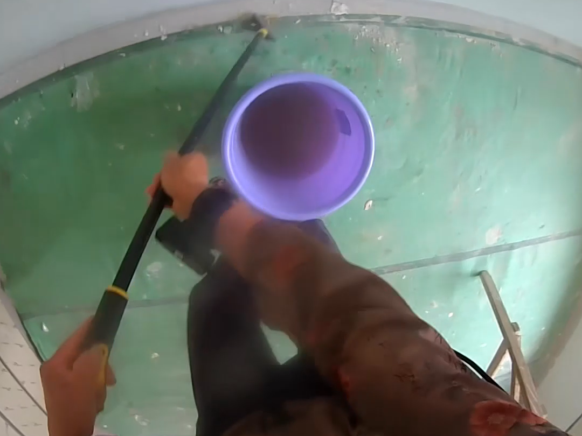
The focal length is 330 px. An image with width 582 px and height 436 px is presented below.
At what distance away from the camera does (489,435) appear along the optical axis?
12.4cm

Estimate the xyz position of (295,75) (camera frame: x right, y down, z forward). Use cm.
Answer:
(1.1, -31.9, 69.5)

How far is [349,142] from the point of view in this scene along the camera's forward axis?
2.694 ft

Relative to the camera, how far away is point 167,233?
0.35 m

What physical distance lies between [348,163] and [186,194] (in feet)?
1.73

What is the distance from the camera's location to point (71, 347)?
260mm

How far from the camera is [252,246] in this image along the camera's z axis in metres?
0.33

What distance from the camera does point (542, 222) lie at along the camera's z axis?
1.23 metres

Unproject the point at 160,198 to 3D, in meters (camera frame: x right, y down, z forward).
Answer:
(-0.170, -0.028, 0.410)

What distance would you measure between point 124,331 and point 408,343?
146.0 cm

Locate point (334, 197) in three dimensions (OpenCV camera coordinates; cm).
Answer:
(11.0, -5.2, 84.3)

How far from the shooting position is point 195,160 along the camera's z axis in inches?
16.40

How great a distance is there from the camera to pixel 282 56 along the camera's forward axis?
0.88 metres

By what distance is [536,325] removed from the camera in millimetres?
1489

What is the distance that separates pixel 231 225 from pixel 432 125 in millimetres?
921
